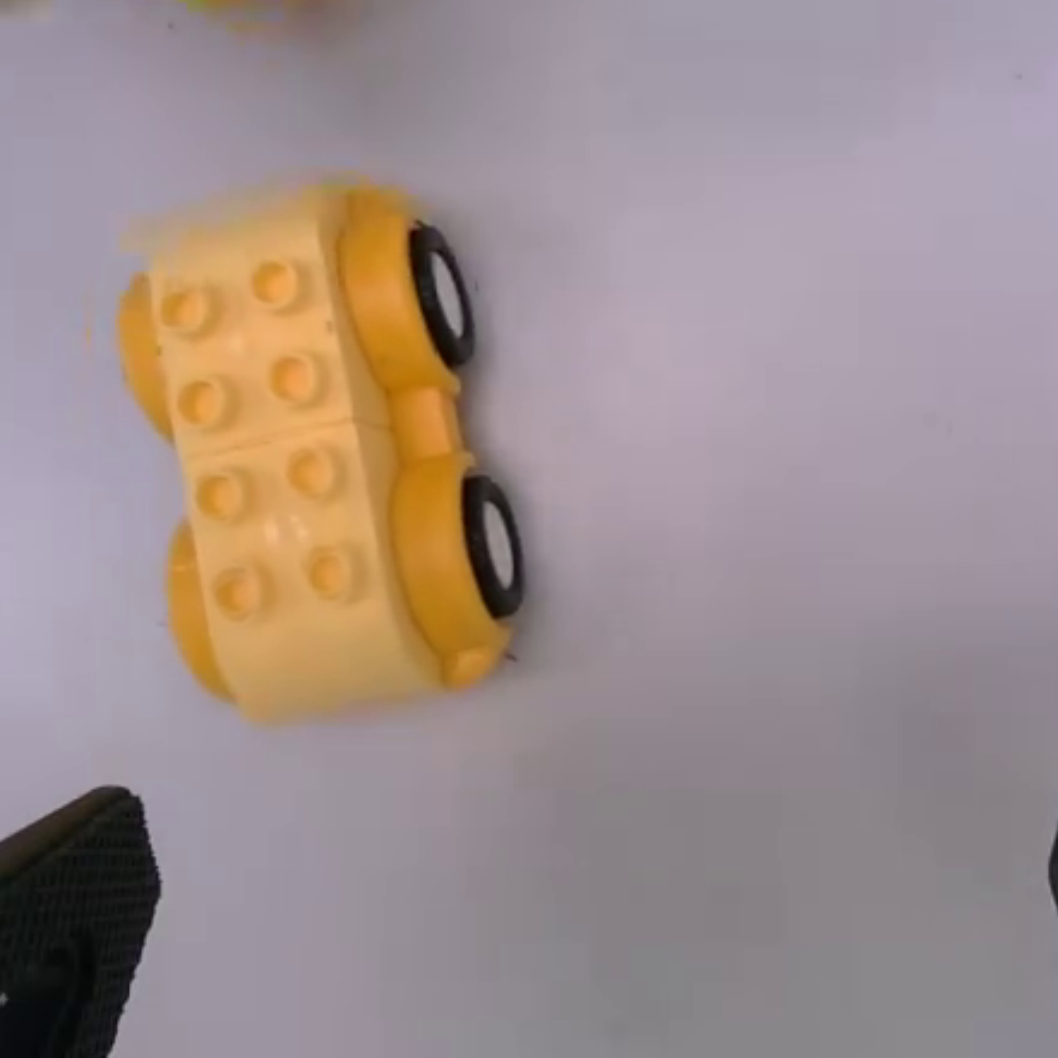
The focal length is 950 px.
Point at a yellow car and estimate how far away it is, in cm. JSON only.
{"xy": [346, 572], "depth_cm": 14.9}
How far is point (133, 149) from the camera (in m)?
0.204
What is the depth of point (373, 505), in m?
0.152
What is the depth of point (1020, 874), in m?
0.172
